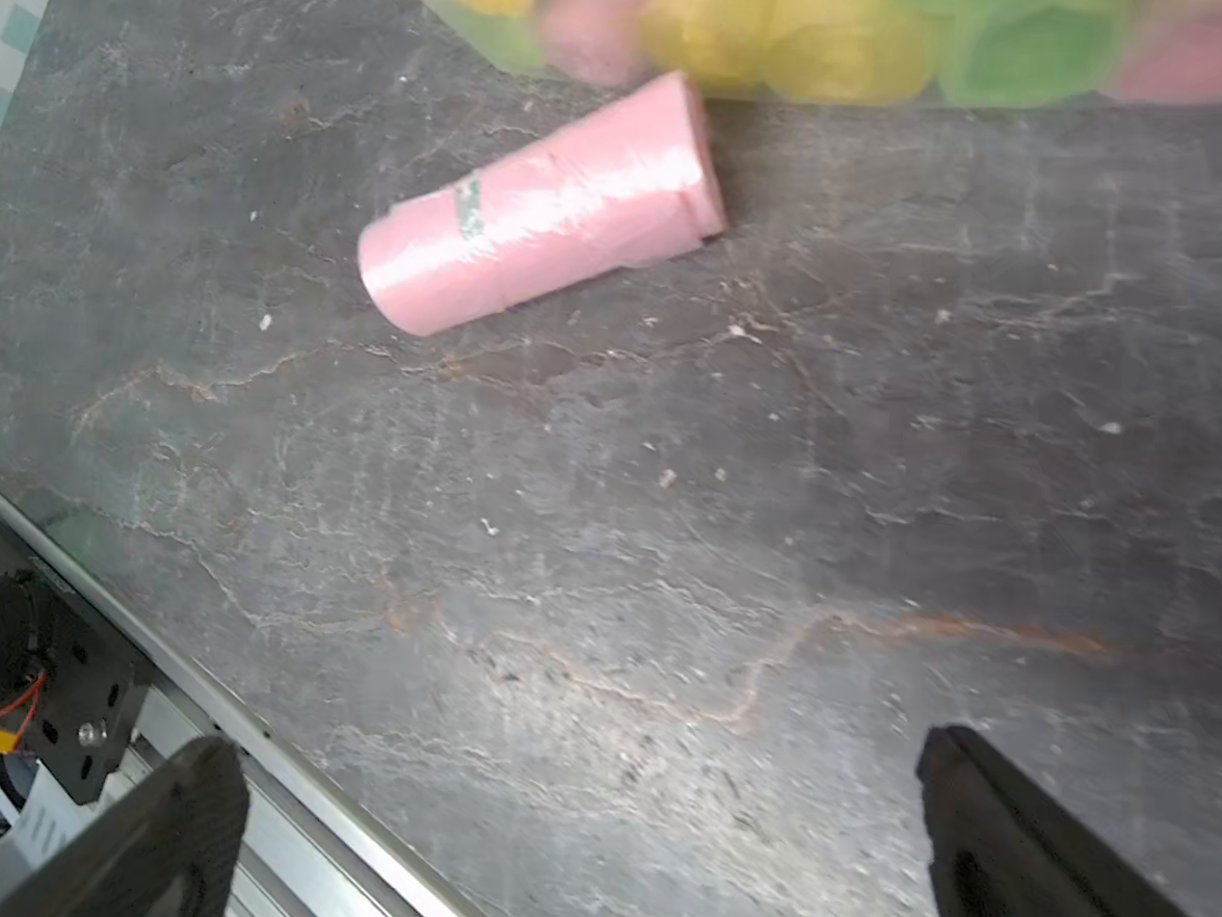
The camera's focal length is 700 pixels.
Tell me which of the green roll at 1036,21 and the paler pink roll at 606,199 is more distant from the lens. paler pink roll
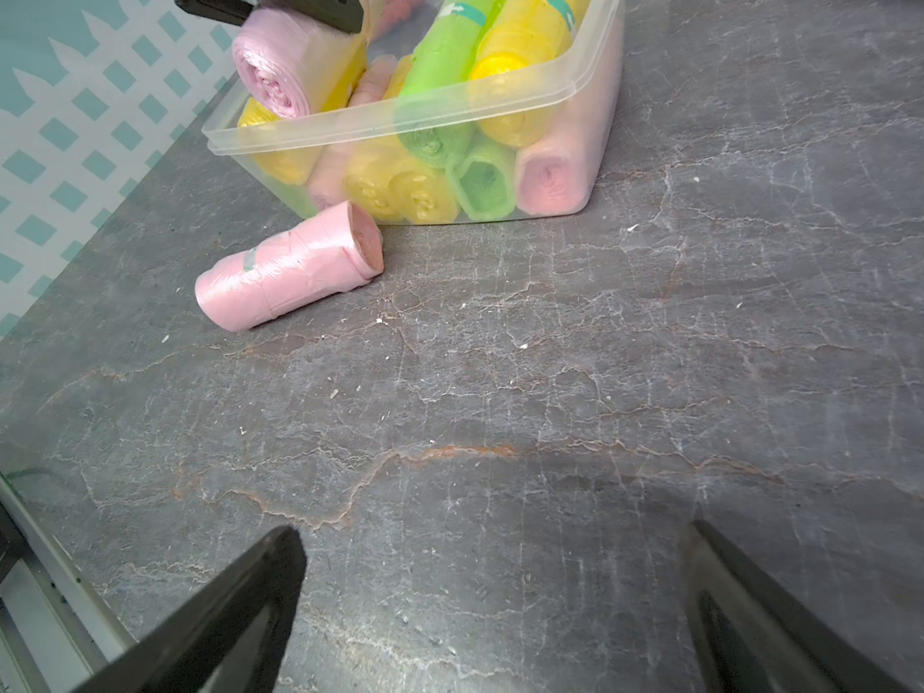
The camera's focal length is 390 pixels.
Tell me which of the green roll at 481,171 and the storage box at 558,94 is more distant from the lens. green roll
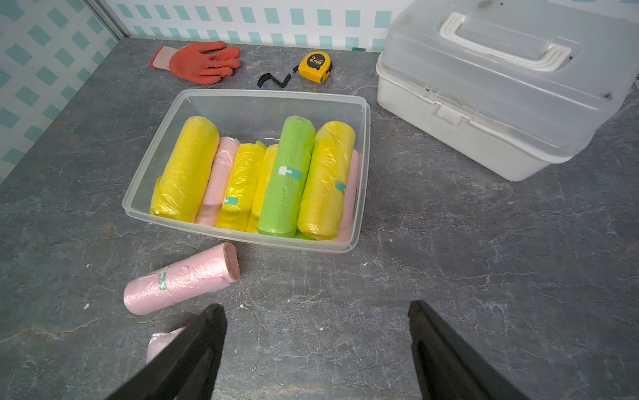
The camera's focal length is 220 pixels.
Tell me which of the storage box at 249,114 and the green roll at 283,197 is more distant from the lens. storage box
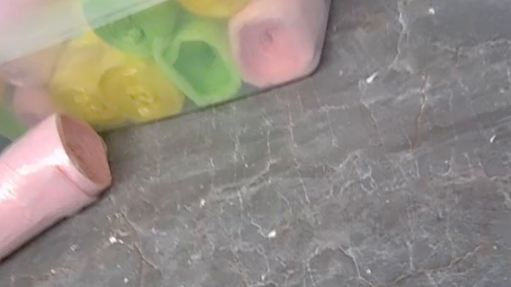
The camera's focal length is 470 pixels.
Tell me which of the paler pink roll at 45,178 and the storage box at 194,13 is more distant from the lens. paler pink roll
